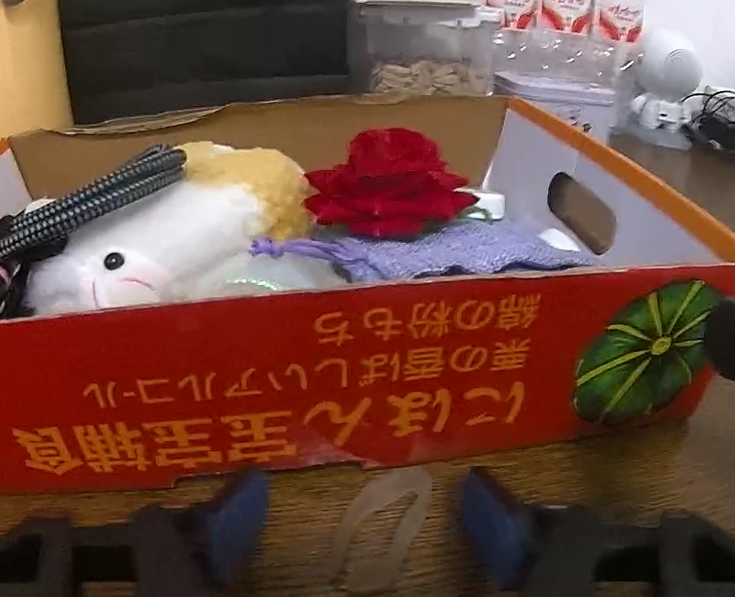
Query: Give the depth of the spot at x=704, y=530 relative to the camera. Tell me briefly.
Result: Roughly 7.8 cm from the viewpoint.
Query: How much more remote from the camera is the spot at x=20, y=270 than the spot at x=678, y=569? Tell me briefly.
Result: By about 9.6 cm.
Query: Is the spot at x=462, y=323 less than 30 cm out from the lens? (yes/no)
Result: yes
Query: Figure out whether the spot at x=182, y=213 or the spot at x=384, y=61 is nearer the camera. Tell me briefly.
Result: The closer one is the spot at x=182, y=213.
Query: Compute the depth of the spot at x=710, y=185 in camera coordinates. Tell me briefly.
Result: Roughly 45.7 cm.
